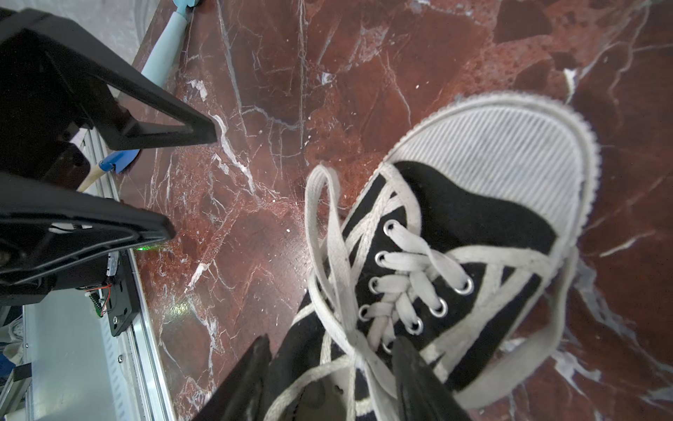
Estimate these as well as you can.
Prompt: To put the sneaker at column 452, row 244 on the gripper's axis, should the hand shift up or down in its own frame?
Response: up

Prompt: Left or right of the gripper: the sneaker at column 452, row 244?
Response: right

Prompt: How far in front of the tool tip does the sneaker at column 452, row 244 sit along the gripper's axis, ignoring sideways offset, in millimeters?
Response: approx. 29 mm

